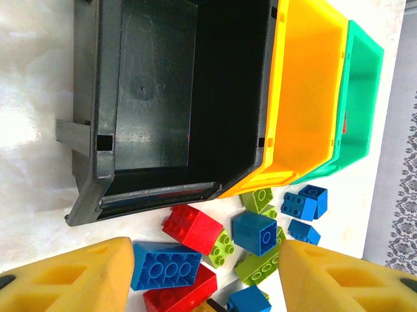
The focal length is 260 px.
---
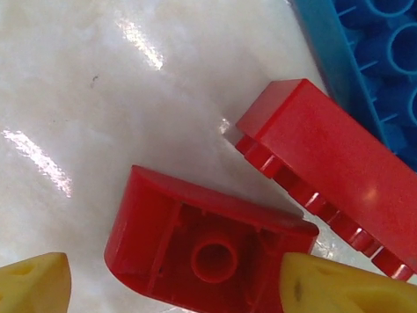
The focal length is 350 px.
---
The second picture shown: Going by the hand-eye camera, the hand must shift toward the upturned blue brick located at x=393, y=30 up.
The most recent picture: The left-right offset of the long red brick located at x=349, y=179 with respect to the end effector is four centimetres to the right.
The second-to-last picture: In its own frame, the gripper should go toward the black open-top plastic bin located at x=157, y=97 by four centimetres to the left and two centimetres up.
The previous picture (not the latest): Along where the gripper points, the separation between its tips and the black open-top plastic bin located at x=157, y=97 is fourteen centimetres.
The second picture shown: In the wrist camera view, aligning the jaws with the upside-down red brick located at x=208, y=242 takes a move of one centimetre to the right and zero centimetres up.
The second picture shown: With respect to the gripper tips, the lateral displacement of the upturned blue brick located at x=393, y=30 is six centimetres to the right.
